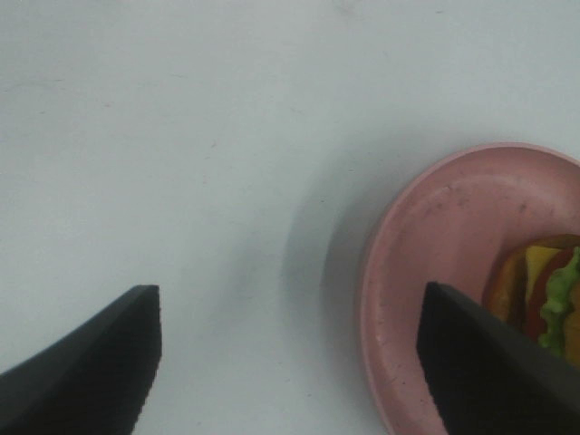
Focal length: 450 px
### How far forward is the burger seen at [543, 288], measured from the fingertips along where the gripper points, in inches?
3.8 in.

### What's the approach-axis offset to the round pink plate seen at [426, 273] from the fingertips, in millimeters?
136 mm.

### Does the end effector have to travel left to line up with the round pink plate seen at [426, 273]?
No.

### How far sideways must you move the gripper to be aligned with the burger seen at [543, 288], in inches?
Right 5.1 in.

